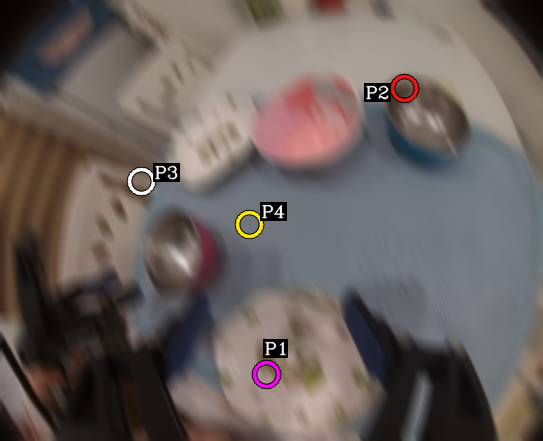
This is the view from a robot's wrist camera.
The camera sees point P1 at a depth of 236 millimetres.
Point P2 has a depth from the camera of 181 millimetres.
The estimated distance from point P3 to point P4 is 377 millimetres.
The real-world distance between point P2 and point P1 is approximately 426 millimetres.
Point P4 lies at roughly 303 millimetres from the camera.
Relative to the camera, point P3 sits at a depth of 462 millimetres.
